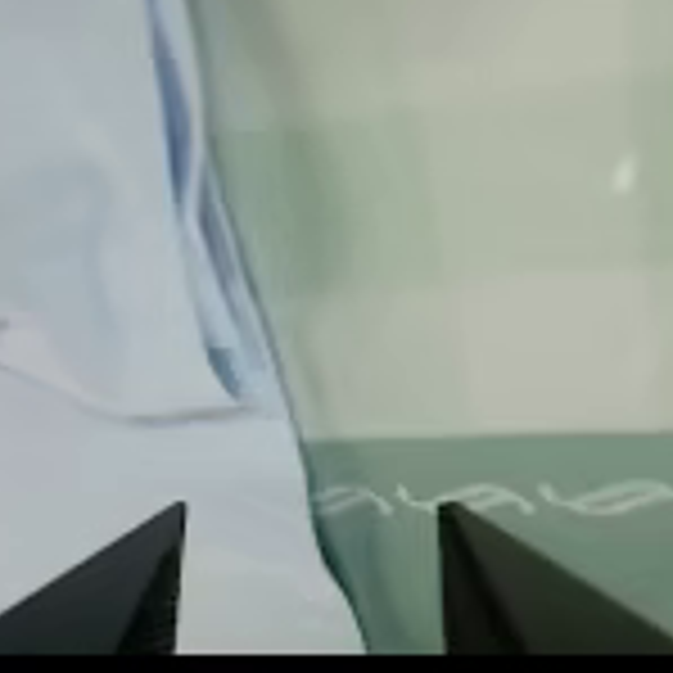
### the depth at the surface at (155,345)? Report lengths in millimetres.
278 millimetres.

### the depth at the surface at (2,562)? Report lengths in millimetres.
348 millimetres.

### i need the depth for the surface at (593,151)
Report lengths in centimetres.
21.4 centimetres.

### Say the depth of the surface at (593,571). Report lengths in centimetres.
27.3 centimetres.

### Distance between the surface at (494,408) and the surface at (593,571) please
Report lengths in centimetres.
5.5 centimetres.

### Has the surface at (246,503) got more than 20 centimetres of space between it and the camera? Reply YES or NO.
YES.

